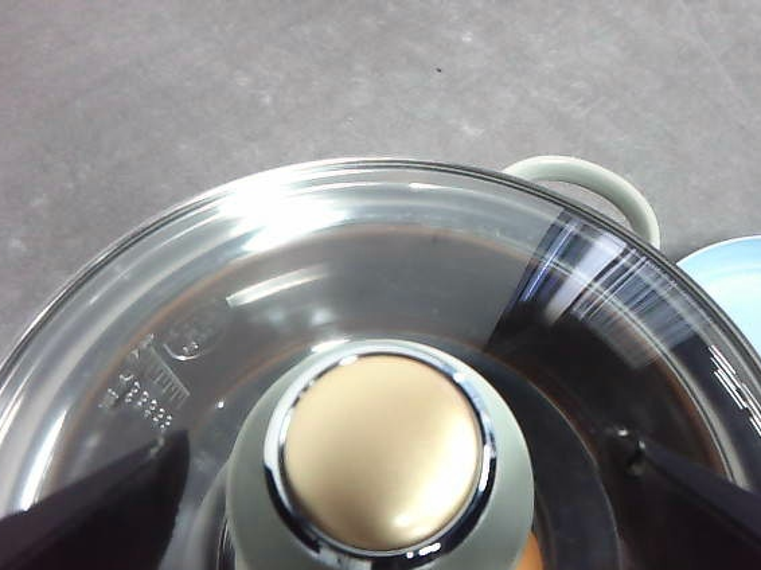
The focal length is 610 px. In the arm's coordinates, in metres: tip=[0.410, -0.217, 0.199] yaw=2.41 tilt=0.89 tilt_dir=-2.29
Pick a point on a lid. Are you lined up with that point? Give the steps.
Lid: at (287, 265)
Going straight down, the gripper lands at: (396, 446)
Offset right in the image ≈ -0.040 m
Offset up in the image ≈ 0.086 m
Image right, in the arm's axes = (cos(yaw), sin(yaw)) = (cos(2.41), sin(2.41)) = (-0.744, 0.668)
Image up, in the arm's axes = (-sin(yaw), cos(yaw)) = (-0.668, -0.744)
Move = offset right × image right + offset up × image up = -0.040 × (-0.744, 0.668) + 0.086 × (-0.668, -0.744) = (-0.028, -0.091) m
New position = tip + move = (0.410, -0.217) + (-0.028, -0.091) = (0.382, -0.308) m
Distance to move = √((-0.028)² + (-0.091)²) = 0.095 m
Lined up (within 0.02 m)? 0.095 ≥ 0.02, so no
